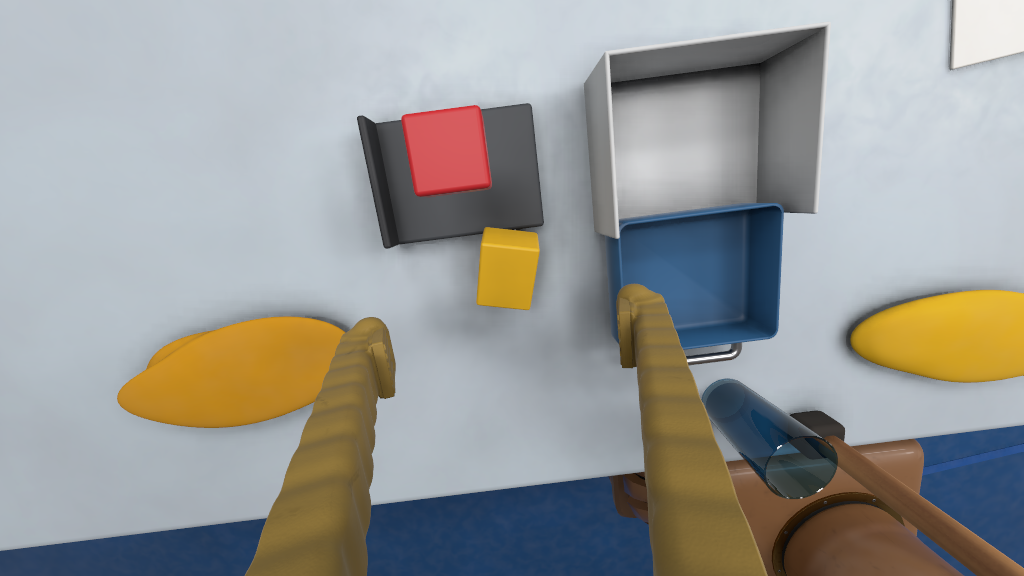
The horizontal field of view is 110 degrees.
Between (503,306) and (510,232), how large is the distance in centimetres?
7.5

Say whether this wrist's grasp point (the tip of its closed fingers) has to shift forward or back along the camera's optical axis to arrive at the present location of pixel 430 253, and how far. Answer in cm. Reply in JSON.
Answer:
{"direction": "forward", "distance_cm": 16.7}

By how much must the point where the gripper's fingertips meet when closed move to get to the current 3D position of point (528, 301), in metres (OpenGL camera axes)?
(0.022, 0.013, -0.134)

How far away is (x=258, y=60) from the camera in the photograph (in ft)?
1.158

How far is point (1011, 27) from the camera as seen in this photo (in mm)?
357

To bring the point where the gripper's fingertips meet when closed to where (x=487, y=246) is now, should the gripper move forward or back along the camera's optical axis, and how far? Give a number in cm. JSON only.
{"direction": "forward", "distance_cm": 10.4}

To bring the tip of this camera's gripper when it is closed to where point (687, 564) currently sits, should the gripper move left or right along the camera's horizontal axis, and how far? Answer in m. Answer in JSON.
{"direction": "right", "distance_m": 0.035}

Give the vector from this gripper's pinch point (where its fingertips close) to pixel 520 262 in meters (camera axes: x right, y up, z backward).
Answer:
(0.013, 0.051, -0.112)

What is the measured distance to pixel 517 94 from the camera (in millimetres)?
365

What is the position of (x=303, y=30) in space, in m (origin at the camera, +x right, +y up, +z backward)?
(-0.200, 0.248, -0.348)

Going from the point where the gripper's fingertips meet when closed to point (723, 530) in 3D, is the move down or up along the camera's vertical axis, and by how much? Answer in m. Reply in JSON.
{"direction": "down", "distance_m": 0.018}

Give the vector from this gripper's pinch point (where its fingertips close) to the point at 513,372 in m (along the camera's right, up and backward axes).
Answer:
(0.007, -0.074, -0.202)

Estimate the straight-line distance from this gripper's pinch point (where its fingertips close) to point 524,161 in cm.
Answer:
20.2

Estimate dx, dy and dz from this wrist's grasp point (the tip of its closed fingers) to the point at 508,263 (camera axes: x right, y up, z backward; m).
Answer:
(0.002, 0.050, -0.113)

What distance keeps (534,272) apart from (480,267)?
2.06 inches

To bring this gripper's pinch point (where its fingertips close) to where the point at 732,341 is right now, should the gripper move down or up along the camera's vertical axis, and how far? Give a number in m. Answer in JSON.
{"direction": "down", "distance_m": 0.027}

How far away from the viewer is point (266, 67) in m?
0.355

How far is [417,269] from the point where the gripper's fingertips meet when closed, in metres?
0.204

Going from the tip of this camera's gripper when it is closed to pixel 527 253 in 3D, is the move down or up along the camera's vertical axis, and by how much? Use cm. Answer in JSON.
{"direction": "up", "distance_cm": 5.9}

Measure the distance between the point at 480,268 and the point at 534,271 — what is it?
0.052 m
